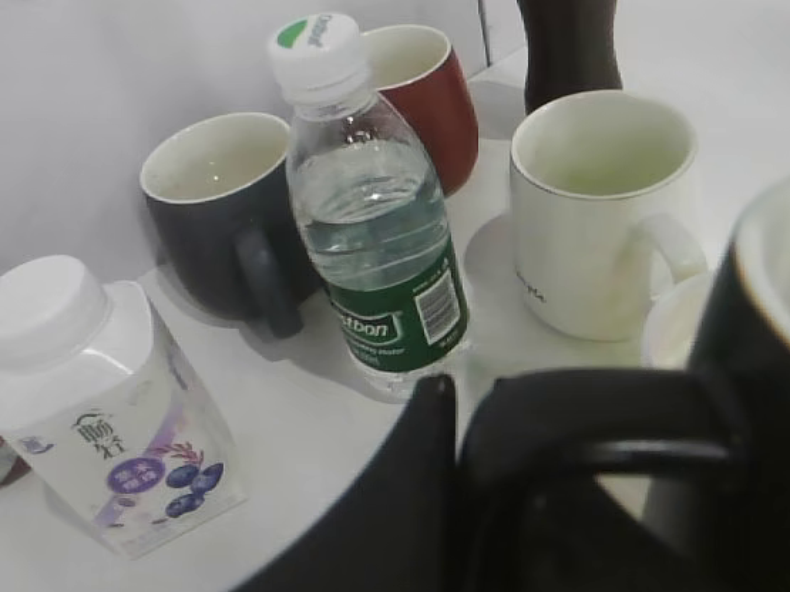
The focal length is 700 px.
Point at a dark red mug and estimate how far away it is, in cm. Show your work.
Location: (426, 87)
Opposite edges: (395, 26), (466, 180)
Apparent size = √((466 − 395)² + (180 − 26)²) = 170 px
Real size ≈ 10.6 cm
Depth = focal length × real size / apparent size = 700 × 10.6 / 170 = 43.6 cm
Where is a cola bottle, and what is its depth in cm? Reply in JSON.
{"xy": [565, 3], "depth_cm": 38.8}
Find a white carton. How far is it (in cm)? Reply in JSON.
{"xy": [100, 407], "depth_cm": 24.2}
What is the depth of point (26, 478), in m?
0.331
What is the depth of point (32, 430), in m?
0.236
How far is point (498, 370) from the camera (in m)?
0.335
